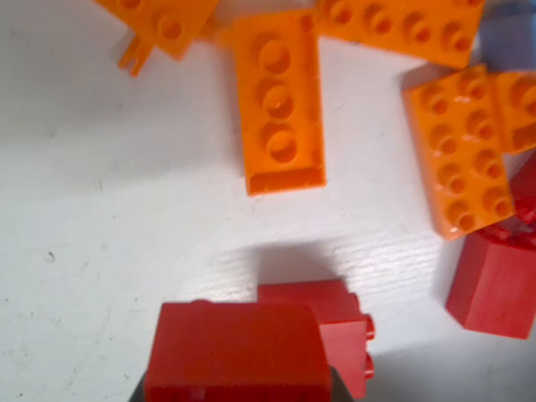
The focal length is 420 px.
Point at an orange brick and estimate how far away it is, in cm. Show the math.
Location: (451, 105)
Endpoints: (444, 77), (478, 228)
Apparent size = √((478 - 444)² + (228 - 77)²) = 155 px
Actual size ≈ 6.0 cm
Distance from the camera = focal length × actual size / apparent size = 420 × 6.0 / 155 = 16.3 cm
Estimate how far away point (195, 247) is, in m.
0.180
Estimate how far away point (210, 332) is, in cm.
8.0
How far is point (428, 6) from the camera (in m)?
0.161
